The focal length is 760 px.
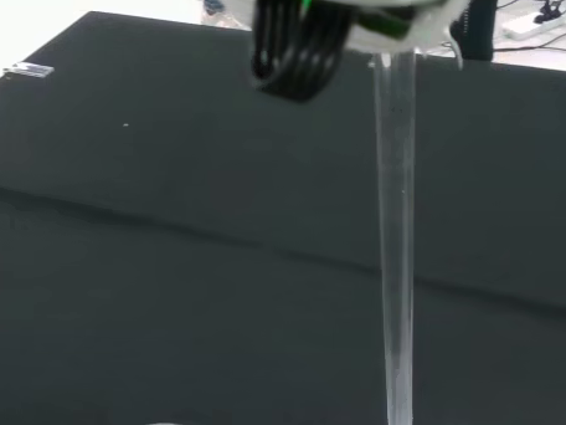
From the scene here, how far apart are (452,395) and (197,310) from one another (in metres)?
0.169

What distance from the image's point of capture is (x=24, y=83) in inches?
29.31

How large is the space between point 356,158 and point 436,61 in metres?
0.197

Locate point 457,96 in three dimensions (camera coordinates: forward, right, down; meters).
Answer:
(0.716, 0.163, -0.109)

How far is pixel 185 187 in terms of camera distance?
0.605 m

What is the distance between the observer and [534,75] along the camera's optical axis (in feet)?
2.444

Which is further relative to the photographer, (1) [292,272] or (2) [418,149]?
(2) [418,149]

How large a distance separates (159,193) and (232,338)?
16.9 centimetres

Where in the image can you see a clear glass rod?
(395, 269)

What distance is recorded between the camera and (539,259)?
53.1 centimetres

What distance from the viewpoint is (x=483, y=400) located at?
43.5 centimetres

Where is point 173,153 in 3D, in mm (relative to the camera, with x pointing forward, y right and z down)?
(642, -93, -50)

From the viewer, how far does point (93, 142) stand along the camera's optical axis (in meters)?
0.658

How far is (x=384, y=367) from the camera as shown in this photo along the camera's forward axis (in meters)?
0.455

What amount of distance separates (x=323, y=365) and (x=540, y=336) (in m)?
0.138

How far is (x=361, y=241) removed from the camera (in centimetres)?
54.8

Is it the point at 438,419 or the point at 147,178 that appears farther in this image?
the point at 147,178

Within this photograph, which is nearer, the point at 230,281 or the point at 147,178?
the point at 230,281
